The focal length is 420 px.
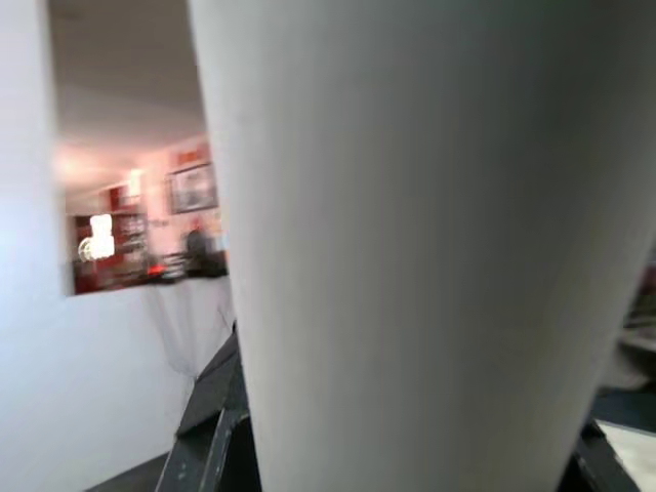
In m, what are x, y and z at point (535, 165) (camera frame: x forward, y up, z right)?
(0.040, 0.007, 0.019)

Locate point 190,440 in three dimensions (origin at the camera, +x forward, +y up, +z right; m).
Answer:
(0.062, -0.030, -0.021)

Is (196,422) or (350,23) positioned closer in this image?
(350,23)

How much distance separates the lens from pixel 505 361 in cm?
4.8

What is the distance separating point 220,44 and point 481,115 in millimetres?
27

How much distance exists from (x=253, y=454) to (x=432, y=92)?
0.189ft

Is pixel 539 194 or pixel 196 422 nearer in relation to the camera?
pixel 539 194

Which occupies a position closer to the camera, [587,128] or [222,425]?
[587,128]

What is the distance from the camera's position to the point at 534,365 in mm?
49

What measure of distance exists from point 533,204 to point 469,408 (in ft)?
0.085

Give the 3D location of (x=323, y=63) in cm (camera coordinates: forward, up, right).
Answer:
(4.0, 1.7, -0.1)

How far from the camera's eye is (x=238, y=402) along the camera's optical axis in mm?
66

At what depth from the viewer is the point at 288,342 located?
5.2 cm

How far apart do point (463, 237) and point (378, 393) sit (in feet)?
0.071

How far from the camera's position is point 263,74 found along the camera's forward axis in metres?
0.041

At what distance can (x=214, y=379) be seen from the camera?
7.1 centimetres

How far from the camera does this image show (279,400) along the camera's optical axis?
5.7cm

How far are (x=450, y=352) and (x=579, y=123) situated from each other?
27mm

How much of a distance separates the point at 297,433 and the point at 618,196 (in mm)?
48

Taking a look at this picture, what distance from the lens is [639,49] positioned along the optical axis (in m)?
0.037

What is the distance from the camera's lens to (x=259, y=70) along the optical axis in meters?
0.042
